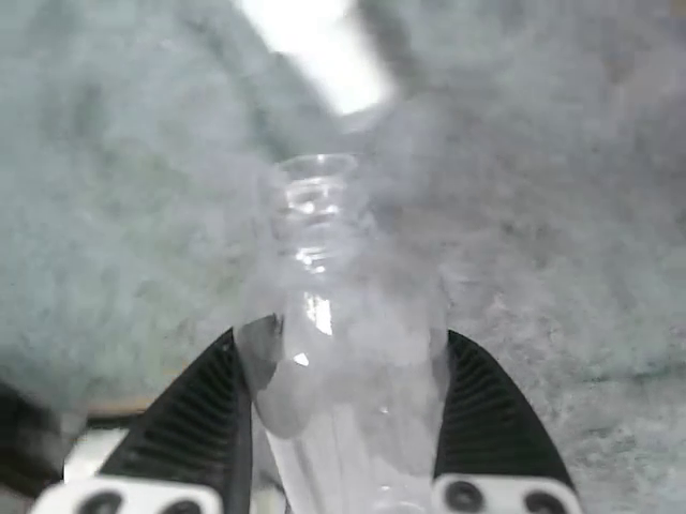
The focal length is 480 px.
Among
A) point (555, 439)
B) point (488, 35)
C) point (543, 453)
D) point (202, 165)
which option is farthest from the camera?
point (555, 439)

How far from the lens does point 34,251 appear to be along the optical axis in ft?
0.54

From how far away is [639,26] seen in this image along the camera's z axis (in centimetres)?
11.7

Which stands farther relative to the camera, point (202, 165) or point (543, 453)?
point (202, 165)

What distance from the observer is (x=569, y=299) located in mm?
155

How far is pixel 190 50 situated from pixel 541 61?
0.09 meters

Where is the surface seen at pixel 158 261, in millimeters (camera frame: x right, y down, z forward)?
(-65, 1, 161)

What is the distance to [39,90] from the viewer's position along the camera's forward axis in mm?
137

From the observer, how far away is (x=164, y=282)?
16.5 cm

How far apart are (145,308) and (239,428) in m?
0.09

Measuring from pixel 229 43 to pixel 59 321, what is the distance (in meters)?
0.12

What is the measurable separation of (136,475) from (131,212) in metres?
0.10

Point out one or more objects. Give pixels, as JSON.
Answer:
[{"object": "bottle", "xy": [323, 322]}]

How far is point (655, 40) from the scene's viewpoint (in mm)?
118

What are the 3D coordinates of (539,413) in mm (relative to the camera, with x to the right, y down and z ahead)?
(69, 58, 181)

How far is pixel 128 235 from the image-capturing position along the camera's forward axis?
15.7 centimetres

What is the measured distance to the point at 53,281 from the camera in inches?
6.65

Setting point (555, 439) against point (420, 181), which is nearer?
point (420, 181)
